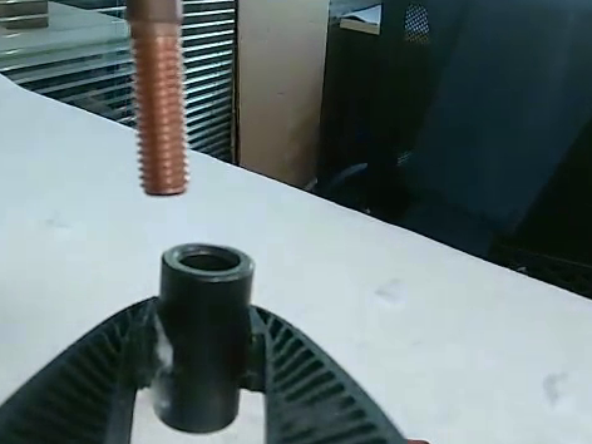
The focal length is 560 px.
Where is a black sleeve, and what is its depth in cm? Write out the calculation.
Location: (205, 329)
Endpoints: (193, 433), (210, 244)
Span in the image = √((210 − 193)² + (433 − 244)²) = 190 px
Actual span ≈ 4.1 cm
Distance = focal length × actual span ÷ span in the image = 560 × 4.1 ÷ 190 = 12.1 cm
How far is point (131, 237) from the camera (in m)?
0.415
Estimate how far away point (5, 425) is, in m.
0.090
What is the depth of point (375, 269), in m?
0.408
